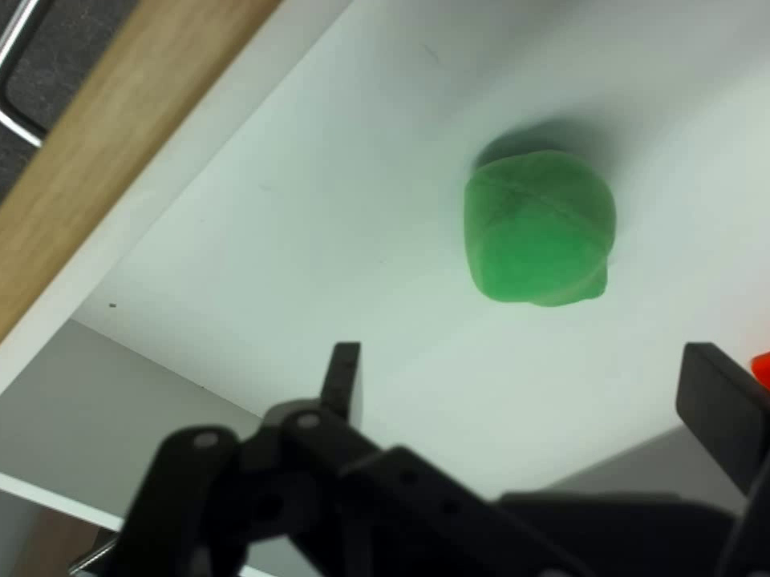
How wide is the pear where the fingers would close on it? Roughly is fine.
Approx. 6 cm

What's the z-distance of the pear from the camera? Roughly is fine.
Approx. 22 cm

